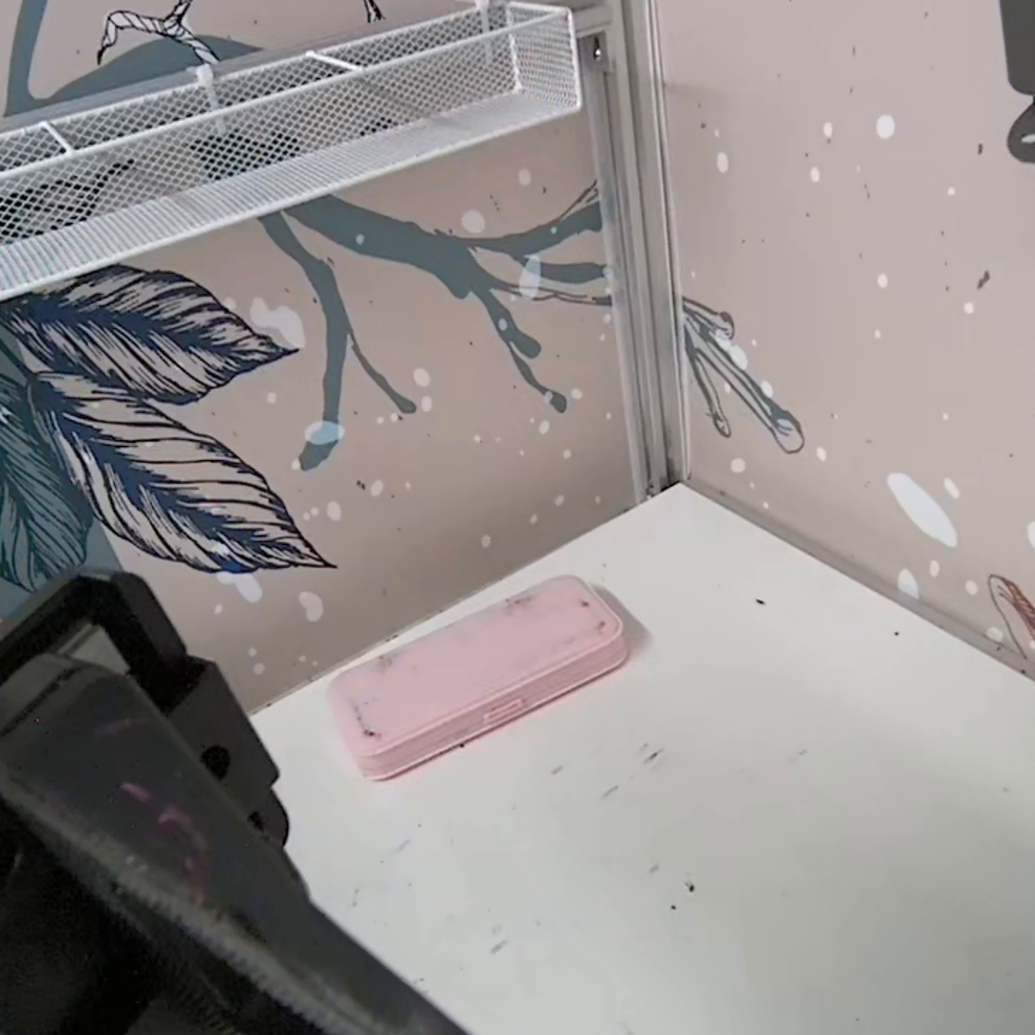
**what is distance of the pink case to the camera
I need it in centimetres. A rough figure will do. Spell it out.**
Sixty-six centimetres.

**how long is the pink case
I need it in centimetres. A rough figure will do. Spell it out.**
Twenty centimetres.

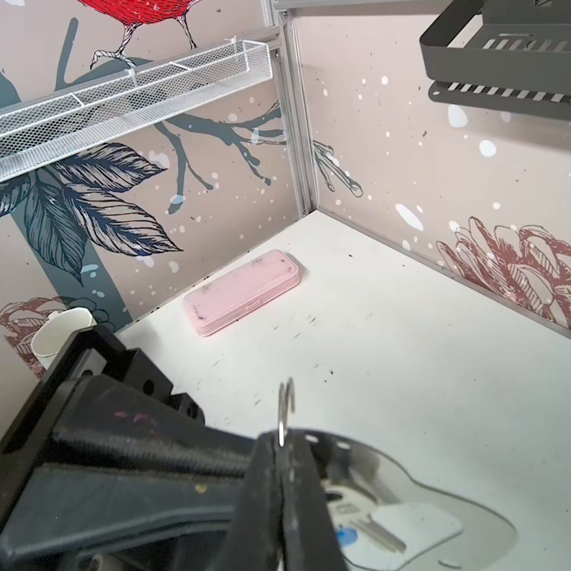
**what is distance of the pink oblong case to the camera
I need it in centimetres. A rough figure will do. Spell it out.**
Sixty-nine centimetres.

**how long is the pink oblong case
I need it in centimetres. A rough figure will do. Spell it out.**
Twenty centimetres.

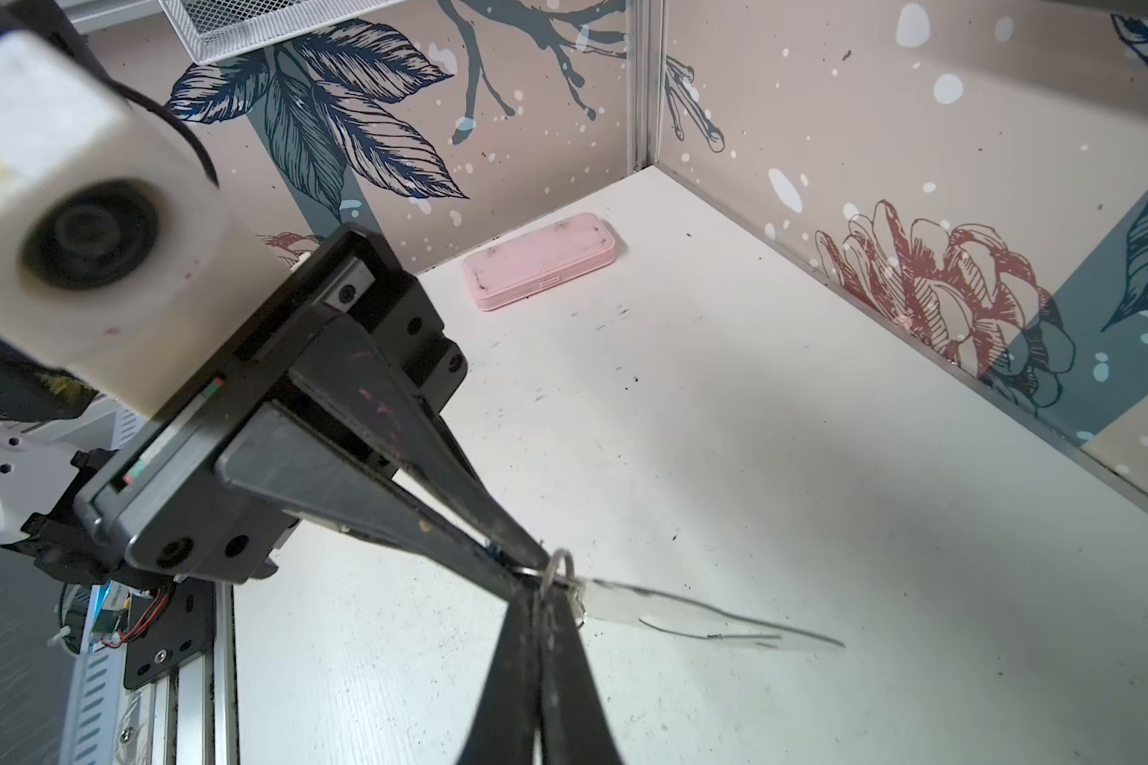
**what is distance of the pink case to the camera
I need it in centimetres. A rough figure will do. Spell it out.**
Sixty-three centimetres.

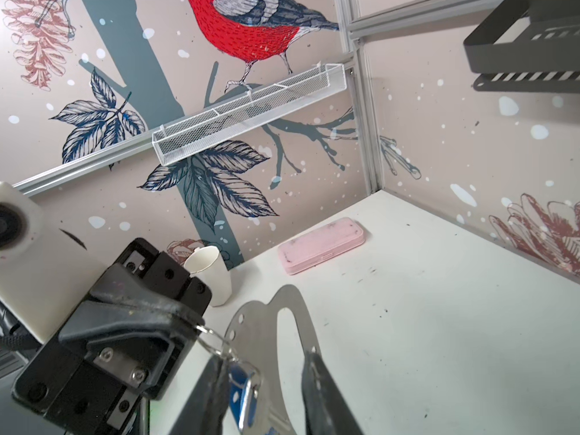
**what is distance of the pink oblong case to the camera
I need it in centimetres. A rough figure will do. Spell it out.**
Seventy centimetres.

